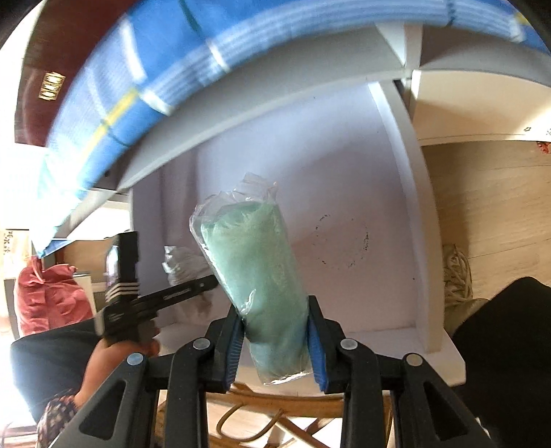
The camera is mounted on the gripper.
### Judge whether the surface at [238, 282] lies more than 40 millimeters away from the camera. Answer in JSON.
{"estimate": true}

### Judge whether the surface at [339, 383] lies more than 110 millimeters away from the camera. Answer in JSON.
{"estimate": false}

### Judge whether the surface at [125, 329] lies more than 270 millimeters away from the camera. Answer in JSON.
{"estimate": false}

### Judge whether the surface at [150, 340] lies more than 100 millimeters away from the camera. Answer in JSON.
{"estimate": true}

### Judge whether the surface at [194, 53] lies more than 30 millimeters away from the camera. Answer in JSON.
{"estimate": true}

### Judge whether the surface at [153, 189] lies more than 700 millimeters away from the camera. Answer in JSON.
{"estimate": false}

